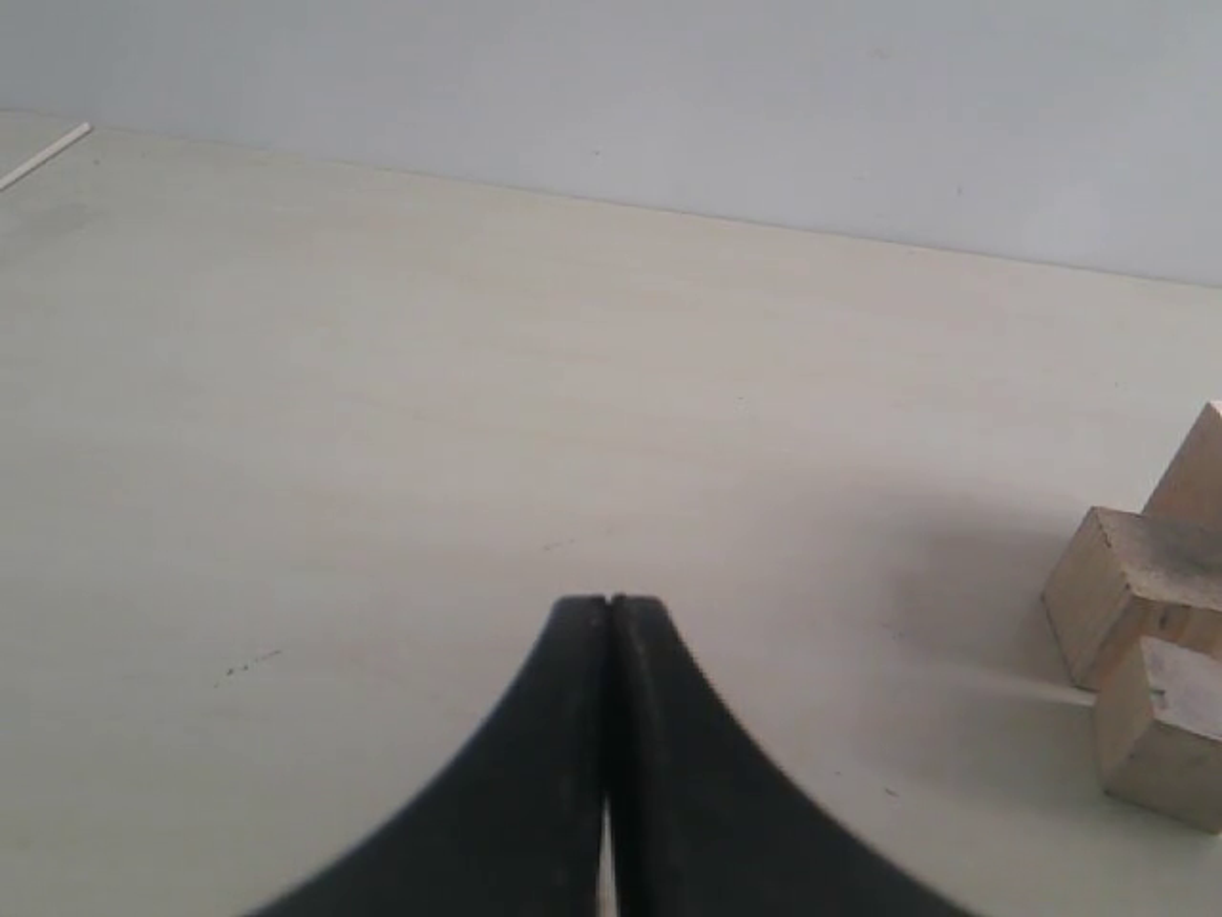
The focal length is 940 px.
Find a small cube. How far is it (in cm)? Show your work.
Position in the image: (1159, 702)
Endpoints: (1158, 640), (1158, 810)
Span in the image = 810 - 640 = 170 px
Real span ≈ 5.5 cm
Depth = focal length · real span / span in the image = 940 · 5.5 / 170 = 30.4 cm
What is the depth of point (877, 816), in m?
0.30
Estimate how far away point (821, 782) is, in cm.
30.9
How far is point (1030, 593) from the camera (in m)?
0.40
